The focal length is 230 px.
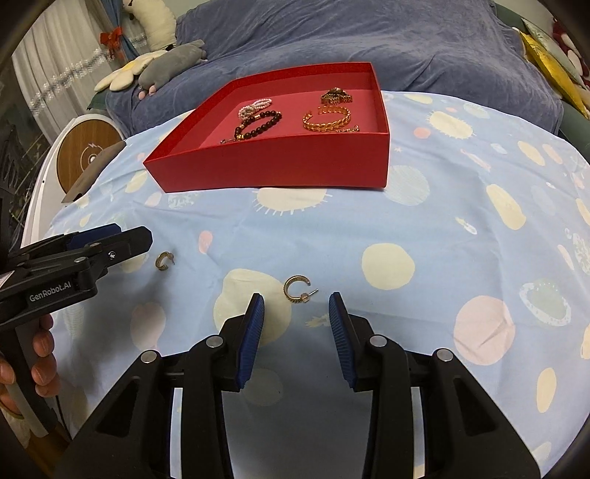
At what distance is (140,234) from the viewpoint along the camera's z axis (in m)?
0.13

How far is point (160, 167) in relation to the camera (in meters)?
0.20

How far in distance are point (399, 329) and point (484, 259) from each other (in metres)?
0.08

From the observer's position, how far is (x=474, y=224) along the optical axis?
133 mm

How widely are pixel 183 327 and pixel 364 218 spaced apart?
15.1cm

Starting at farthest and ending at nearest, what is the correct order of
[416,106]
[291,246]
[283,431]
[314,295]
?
[416,106] → [291,246] → [314,295] → [283,431]

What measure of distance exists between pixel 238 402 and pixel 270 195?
158mm

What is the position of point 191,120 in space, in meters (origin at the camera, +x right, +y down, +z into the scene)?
(-0.141, -0.162, 0.255)

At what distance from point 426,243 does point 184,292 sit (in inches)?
6.96

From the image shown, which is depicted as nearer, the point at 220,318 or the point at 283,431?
the point at 283,431

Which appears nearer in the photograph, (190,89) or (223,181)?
(223,181)

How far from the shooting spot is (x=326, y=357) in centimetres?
11.1

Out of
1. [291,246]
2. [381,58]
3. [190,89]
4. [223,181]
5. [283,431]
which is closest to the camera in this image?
[283,431]

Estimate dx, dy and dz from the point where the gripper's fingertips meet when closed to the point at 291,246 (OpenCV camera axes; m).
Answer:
(-0.004, -0.032, 0.028)

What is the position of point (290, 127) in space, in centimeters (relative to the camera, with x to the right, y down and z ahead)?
(-0.5, -13.6, 25.3)

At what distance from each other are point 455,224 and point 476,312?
2.68 inches

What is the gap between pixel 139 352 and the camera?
0.416 ft

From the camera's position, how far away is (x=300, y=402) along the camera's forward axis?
0.10 metres

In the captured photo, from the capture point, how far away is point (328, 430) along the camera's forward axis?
0.09 meters

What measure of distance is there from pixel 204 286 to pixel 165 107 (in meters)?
1.06

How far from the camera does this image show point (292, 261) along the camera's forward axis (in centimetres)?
15.0

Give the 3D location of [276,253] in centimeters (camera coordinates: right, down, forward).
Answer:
(-1.3, 1.0, 15.6)

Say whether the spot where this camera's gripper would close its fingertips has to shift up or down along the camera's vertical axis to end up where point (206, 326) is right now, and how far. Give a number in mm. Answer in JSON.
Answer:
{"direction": "down", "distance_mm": 21}

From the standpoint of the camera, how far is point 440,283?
4.68 inches

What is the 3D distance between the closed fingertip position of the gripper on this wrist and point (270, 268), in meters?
0.03

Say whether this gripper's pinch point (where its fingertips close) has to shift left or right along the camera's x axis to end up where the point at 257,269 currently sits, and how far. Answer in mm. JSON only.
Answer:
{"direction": "left", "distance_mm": 27}

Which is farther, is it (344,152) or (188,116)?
(188,116)
